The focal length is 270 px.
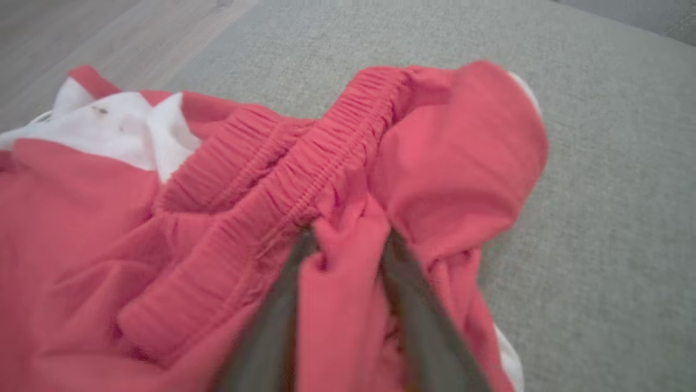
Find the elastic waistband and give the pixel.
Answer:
(304, 163)

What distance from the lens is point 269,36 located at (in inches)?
6.23

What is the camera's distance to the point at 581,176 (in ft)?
0.344

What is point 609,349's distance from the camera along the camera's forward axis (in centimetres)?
8.0

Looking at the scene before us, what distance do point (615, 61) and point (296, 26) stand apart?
0.182m

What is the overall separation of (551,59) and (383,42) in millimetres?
90

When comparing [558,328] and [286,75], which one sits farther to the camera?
[286,75]

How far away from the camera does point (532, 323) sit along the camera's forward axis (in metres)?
0.084

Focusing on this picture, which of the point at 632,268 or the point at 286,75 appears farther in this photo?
the point at 286,75

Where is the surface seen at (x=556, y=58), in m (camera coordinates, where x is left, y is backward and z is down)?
(-0.111, -0.137, -0.080)

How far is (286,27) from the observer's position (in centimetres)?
16.1

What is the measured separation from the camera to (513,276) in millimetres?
90

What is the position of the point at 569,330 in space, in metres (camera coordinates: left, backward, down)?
(-0.071, -0.083, 0.040)

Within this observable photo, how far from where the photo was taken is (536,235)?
3.76 inches

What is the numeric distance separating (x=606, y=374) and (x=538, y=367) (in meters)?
0.022

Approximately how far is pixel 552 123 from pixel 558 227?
0.052 metres

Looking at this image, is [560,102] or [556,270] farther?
[560,102]

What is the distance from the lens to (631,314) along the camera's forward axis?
0.083 meters
